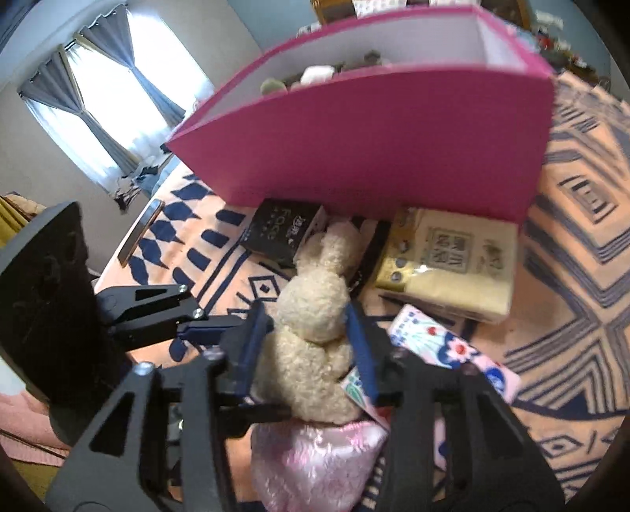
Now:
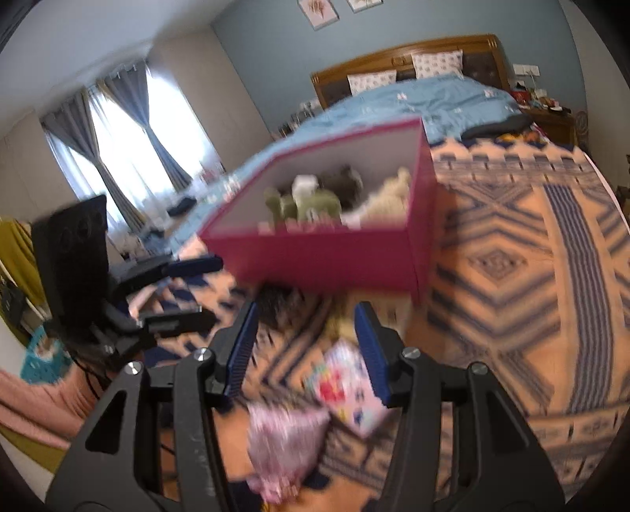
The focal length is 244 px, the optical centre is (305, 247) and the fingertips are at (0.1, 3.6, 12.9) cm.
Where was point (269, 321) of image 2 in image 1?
[276, 256]
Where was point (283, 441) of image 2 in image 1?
[309, 479]
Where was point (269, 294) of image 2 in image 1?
[275, 214]
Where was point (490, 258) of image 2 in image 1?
[583, 190]
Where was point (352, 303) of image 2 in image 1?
[422, 231]
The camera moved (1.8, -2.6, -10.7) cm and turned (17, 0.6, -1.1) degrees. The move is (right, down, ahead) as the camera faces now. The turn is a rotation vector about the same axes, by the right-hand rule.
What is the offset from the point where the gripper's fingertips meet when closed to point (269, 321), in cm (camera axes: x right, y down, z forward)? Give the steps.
Same point in image 1: (276, 256)
Lens distortion: too large to triangulate
Depth: about 27.7 cm
Right of the camera: about -4.2 cm
Down from the camera: about 8.8 cm
Offset = (right, down, depth) - fingertips = (-4.2, 8.8, 27.7) - (0.1, 3.6, 12.9) = (-4.3, 5.2, 14.8) cm
Would the fingertips close on that exact spot? no
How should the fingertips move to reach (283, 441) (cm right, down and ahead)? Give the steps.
Same point in image 1: (309, 479)
Lens distortion: too large to triangulate
Depth: about 14.4 cm
Right of the camera: about -1.7 cm
Down from the camera: about 15.2 cm
Offset = (right, down, depth) - fingertips = (-1.7, 15.2, 14.4) - (0.1, 3.6, 12.9) = (-1.8, 11.6, 1.5) cm
Would the fingertips close on that exact spot? no
